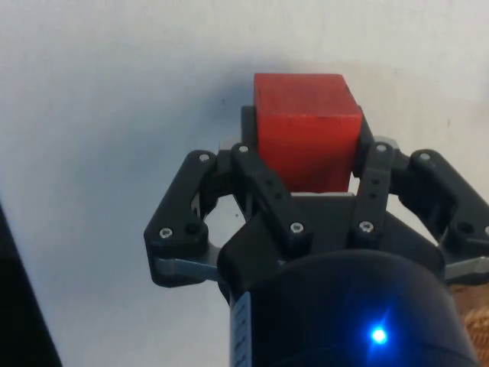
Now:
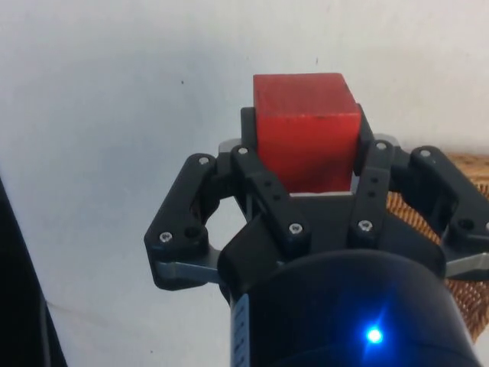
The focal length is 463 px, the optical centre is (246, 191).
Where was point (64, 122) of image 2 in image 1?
[110, 257]
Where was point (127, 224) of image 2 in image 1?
[170, 346]
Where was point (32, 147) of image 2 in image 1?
[74, 280]
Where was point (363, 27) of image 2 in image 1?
hidden
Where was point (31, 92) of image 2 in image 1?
[76, 230]
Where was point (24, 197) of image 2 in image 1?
[63, 326]
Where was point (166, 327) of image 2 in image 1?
out of view
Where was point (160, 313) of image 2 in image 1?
out of view
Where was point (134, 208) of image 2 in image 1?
[178, 331]
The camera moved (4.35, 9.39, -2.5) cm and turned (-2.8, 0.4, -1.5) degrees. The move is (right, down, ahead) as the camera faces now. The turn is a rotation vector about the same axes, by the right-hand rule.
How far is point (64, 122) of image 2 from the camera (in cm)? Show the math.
Same point in image 1: (110, 257)
Lens distortion: small
Corrected for the turn = (110, 257) rotated by (2.8, -0.4, 1.5) degrees = (106, 231)
Disparity in y = 231 - 122 = 109 px
Pixels from centre = 231 - 191 = 40 px
Depth = (focal length × move down - pixels from centre × move ahead) / disparity = (463 × 9.39 - 40 × (-2.5)) / 109 = (4347.57 - (-100)) / 109 = 4447.57 / 109 = 40.8 cm
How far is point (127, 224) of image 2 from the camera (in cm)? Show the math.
Same point in image 1: (170, 346)
Lens distortion: small
Corrected for the turn = (170, 346) rotated by (2.8, -0.4, 1.5) degrees = (164, 319)
Disparity in y = 319 - 224 = 95 px
Pixels from centre = 319 - 191 = 128 px
Depth = (focal length × move down - pixels from centre × move ahead) / disparity = (463 × 9.39 - 128 × (-2.5)) / 95 = (4347.57 - (-320)) / 95 = 4667.57 / 95 = 49.1 cm
